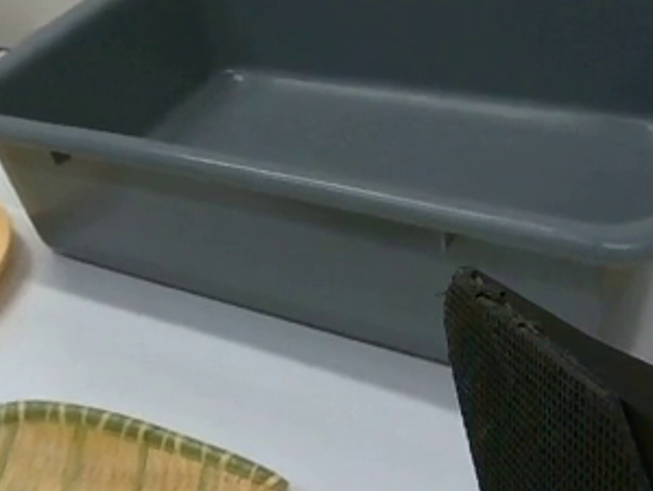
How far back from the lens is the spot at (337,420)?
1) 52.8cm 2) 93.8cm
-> 1
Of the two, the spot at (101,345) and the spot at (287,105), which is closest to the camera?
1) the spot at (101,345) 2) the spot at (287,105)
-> 1
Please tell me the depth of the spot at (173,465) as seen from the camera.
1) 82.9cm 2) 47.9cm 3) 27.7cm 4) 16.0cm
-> 2
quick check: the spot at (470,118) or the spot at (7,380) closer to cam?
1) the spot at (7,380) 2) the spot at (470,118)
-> 1
